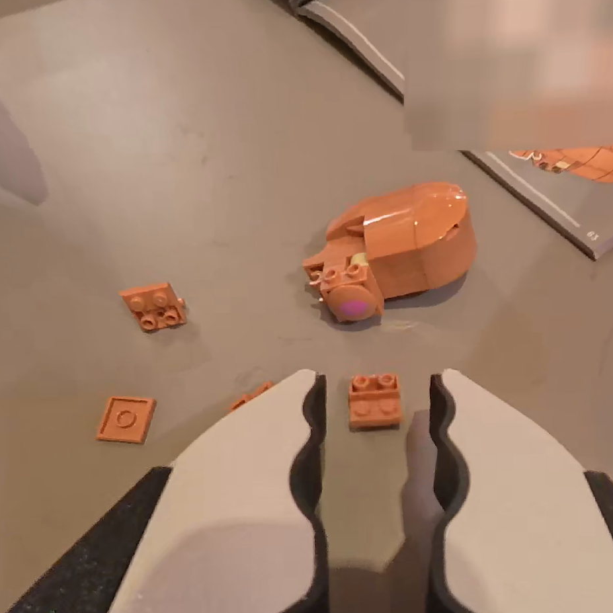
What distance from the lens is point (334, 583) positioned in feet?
0.460

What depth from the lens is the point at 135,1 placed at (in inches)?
12.72

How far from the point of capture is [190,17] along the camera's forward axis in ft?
1.009

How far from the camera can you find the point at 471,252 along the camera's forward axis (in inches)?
6.90

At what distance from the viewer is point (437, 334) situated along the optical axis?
0.180 metres

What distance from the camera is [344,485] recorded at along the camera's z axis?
6.16 inches

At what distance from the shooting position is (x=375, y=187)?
0.223 m

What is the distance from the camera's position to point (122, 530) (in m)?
0.080
